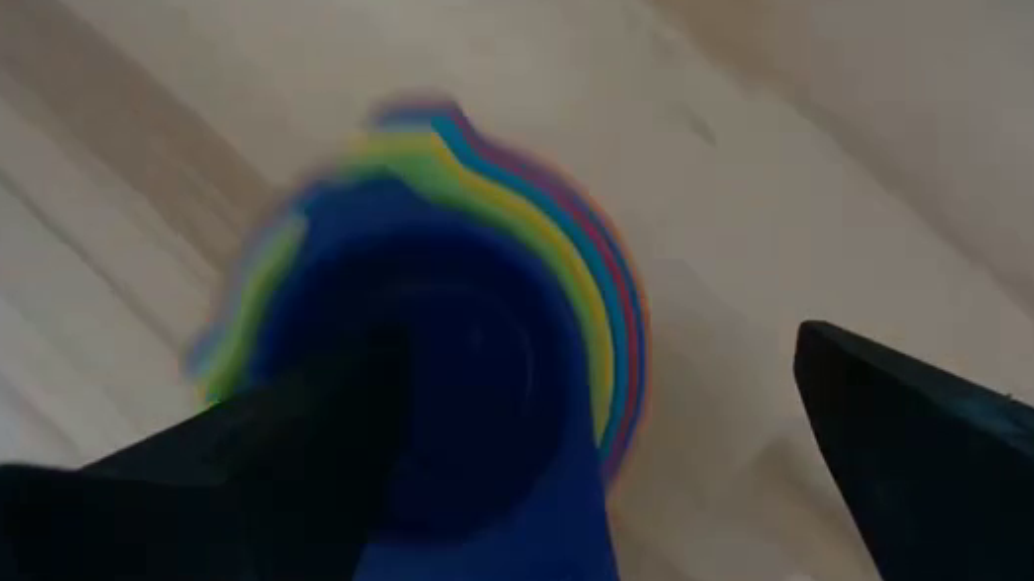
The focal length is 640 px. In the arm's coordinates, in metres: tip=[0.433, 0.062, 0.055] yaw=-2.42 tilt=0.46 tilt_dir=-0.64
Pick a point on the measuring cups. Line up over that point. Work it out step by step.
Measuring cups: pixel (449, 334)
Spot straight below the gripper: (621, 352)
Error right in the picture ≈ -0.029 m
Error up in the picture ≈ 0.003 m
Picture right, in the arm's axes = (cos(yaw), sin(yaw)) = (cos(-2.42), sin(-2.42)) = (-0.751, -0.661)
Picture up, in the arm's axes = (-sin(yaw), cos(yaw)) = (0.661, -0.751)
Move = error right · picture right + error up · picture up = -0.029 · (-0.751, -0.661) + 0.003 · (0.661, -0.751) = (0.024, 0.017) m
Goal = tip + move = (0.433, 0.062) + (0.024, 0.017) = (0.457, 0.079) m
Length of the move = √(0.024² + 0.017²) = 0.029 m
Already lined up (within 0.02 m)? 0.029 ≥ 0.02, so no
